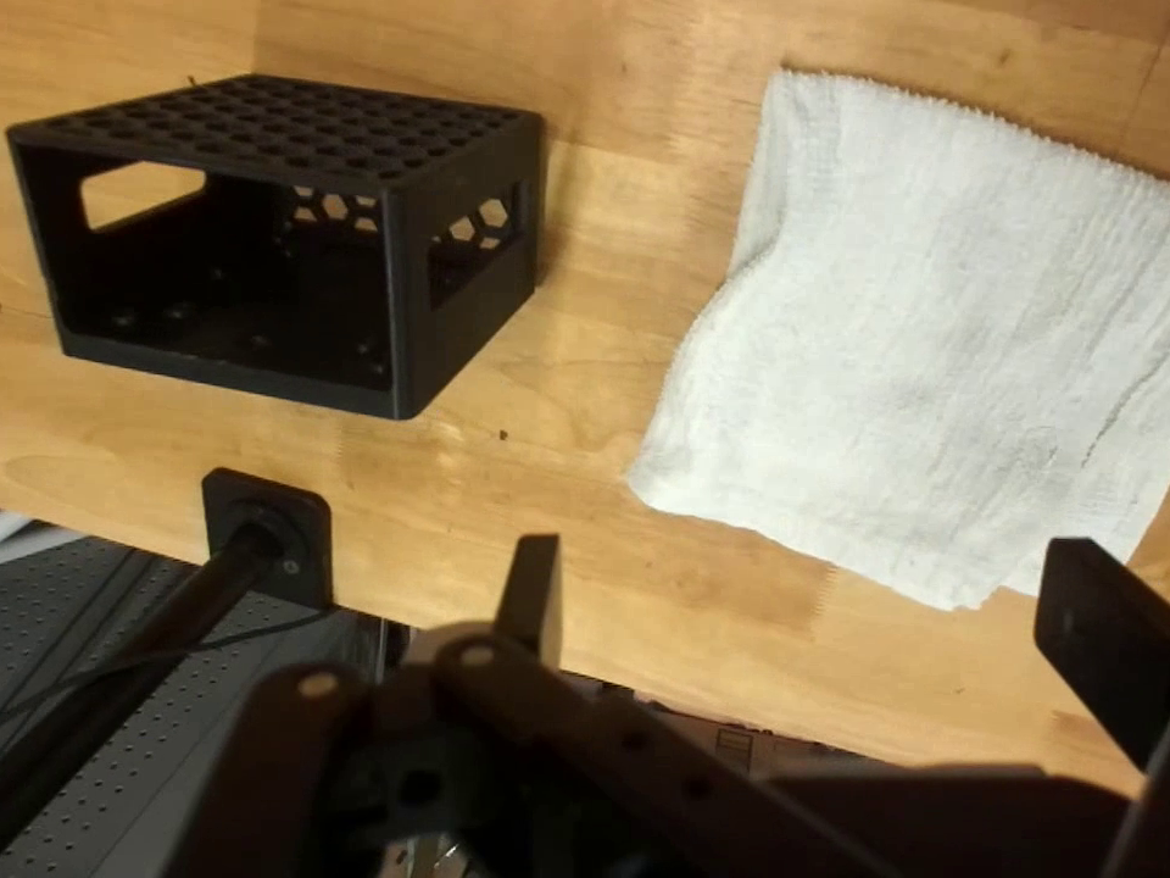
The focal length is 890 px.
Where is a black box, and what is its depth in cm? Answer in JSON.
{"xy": [315, 284], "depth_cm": 38.0}
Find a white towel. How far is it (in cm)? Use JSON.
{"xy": [937, 398], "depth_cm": 39.3}
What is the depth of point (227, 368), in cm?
30.2
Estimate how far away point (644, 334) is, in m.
0.414
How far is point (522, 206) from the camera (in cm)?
37.7
